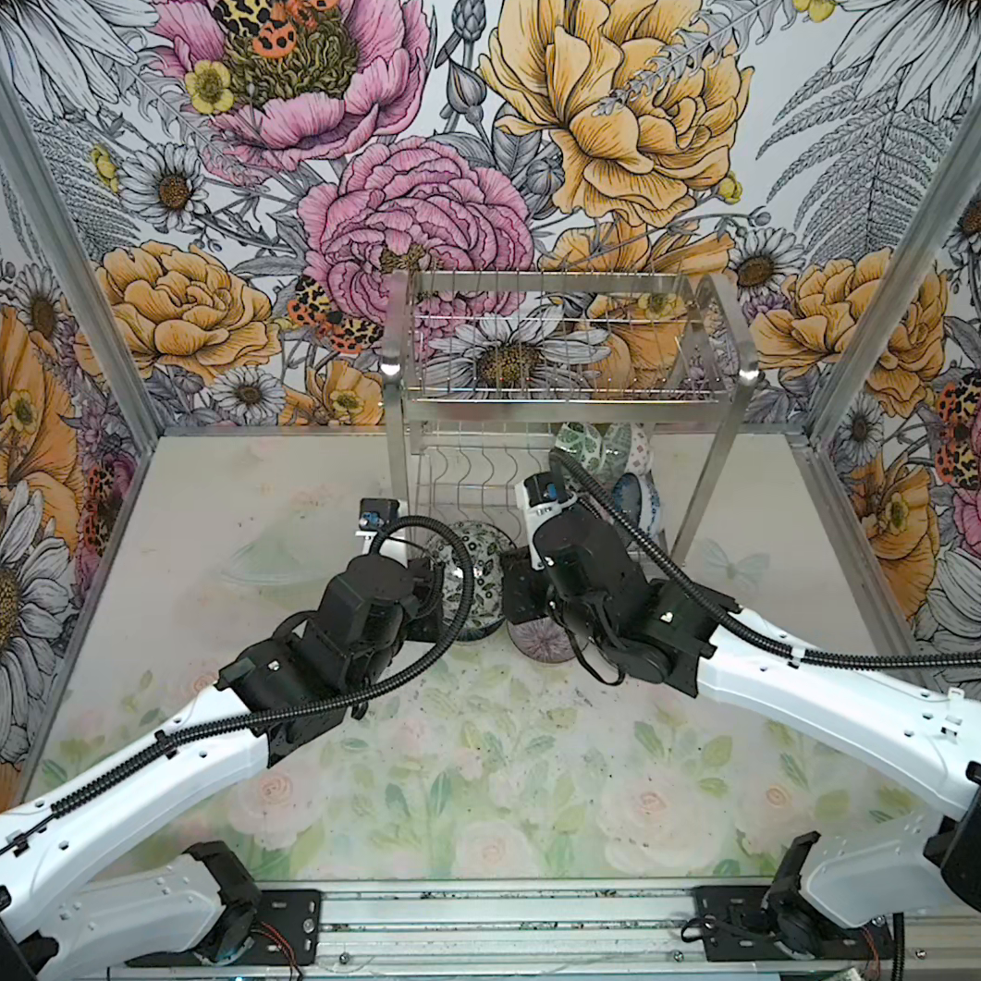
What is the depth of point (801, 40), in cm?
81.6
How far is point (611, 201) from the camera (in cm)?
96.0
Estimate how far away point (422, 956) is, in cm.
74.3
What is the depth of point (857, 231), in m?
1.003
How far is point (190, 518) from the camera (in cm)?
109.7
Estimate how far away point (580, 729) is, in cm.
90.1
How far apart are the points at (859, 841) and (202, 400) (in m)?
1.098
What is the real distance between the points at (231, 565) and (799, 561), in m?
0.862
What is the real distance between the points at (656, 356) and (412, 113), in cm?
53.9
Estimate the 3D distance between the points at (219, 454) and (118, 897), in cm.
76.6
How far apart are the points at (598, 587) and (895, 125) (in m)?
0.767
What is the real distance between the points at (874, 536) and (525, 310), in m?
0.672
